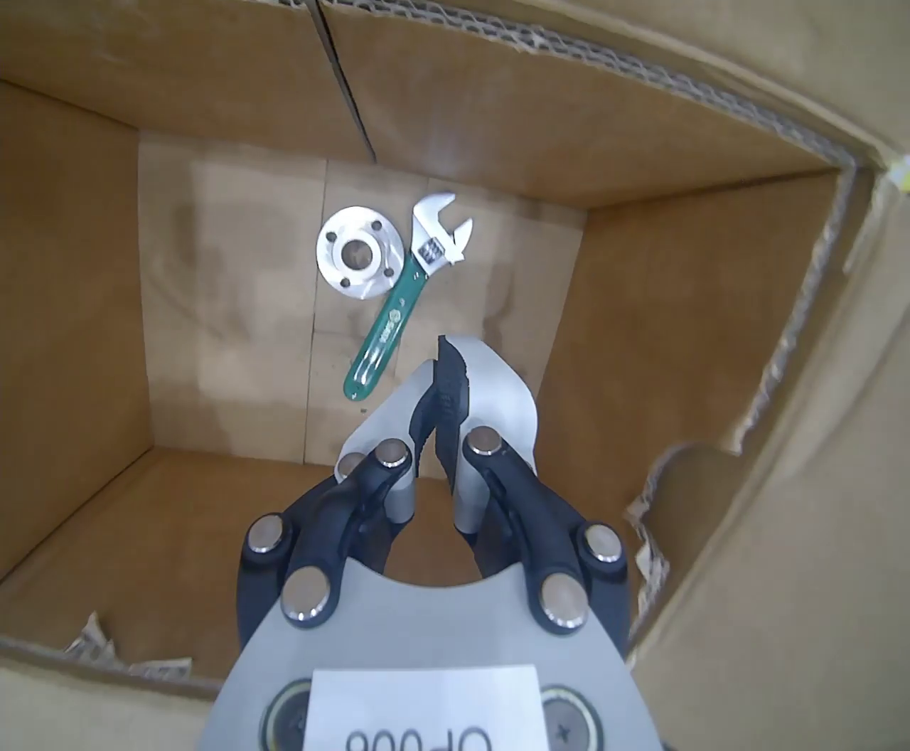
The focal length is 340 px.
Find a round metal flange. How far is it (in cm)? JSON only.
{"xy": [358, 246], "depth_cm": 22.0}
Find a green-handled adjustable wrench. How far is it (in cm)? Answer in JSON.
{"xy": [434, 249], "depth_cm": 21.4}
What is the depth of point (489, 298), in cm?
23.7
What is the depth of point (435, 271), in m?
0.228
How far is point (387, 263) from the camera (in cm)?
22.0
